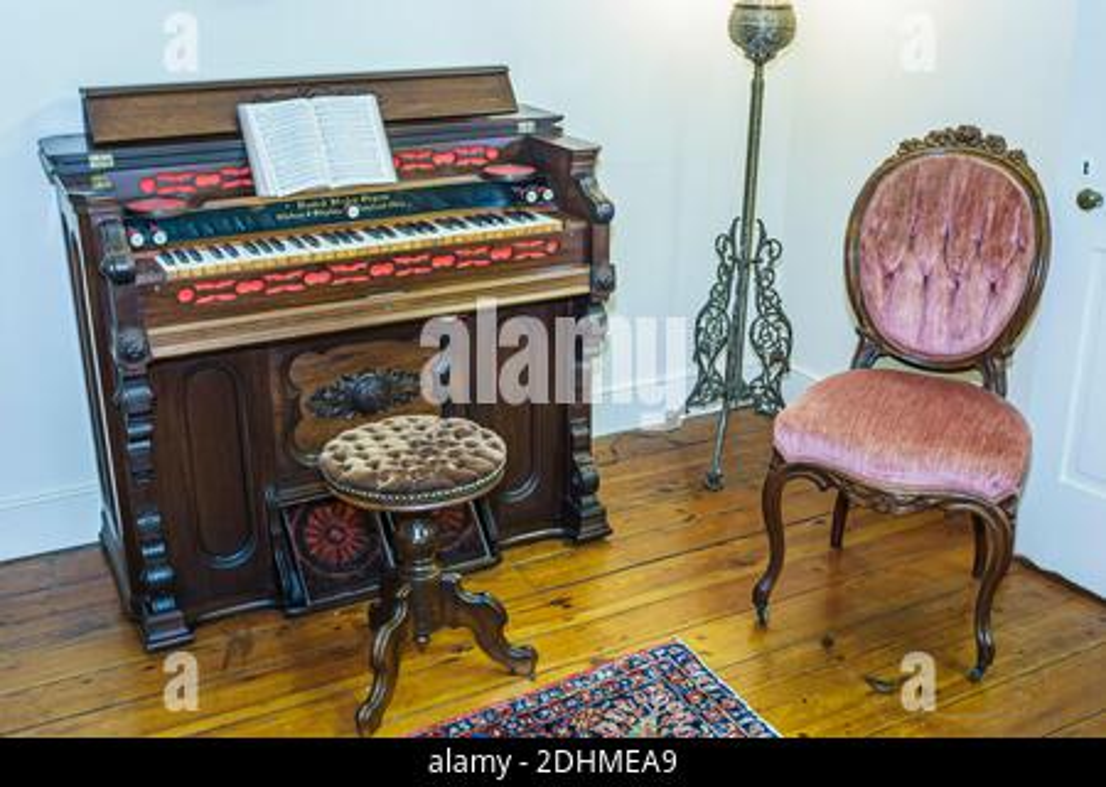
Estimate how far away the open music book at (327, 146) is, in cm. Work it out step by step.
Endpoints: (246, 152), (386, 134)
Actual span ≈ 32.4 cm
Span in pixels = √((386 − 246)² + (152 − 134)²) = 141 px
Focal length ≈ 1180 px
Depth = focal length × actual span ÷ span in pixels = 1180 × 32.4 ÷ 141 = 271.1 cm
